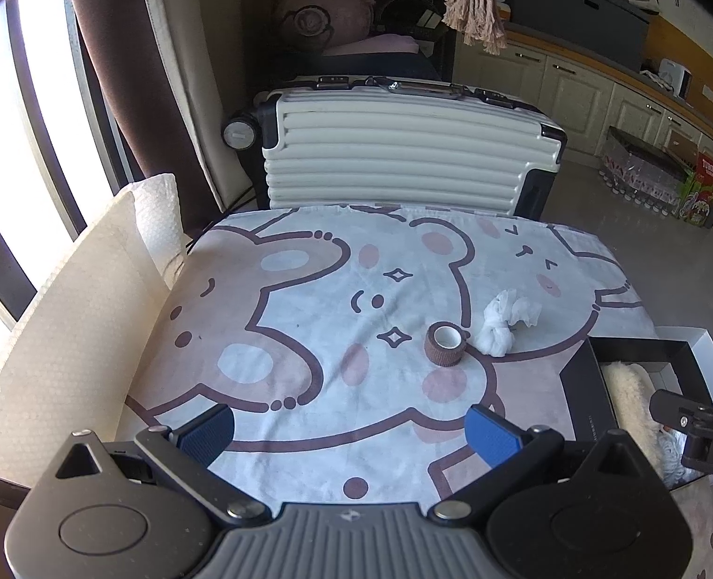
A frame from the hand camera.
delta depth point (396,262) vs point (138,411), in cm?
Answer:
15.4 centimetres
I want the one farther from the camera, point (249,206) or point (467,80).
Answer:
Point (467,80)
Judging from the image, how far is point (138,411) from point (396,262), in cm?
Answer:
37.9 centimetres
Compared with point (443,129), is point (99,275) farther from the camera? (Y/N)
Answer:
N
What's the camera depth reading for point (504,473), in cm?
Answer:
6.7 centimetres
